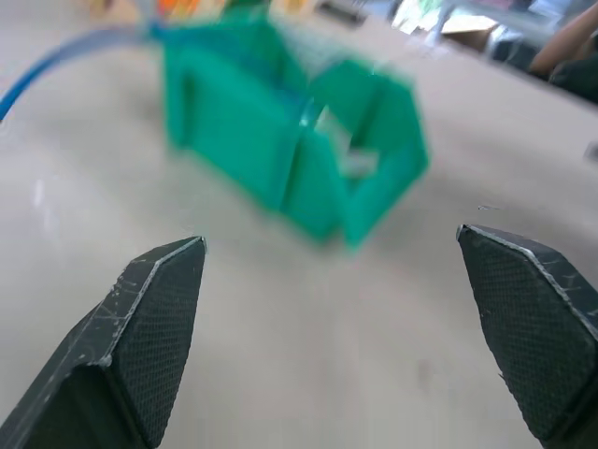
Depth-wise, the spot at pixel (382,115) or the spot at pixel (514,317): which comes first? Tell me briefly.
the spot at pixel (514,317)
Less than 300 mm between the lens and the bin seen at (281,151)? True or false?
true
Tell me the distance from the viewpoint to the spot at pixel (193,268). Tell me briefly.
Close to 93 mm.
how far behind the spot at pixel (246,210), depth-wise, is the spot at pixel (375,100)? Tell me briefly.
I'd say 56 mm.
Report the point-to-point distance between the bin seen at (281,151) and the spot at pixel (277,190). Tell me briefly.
That's roughly 27 mm.
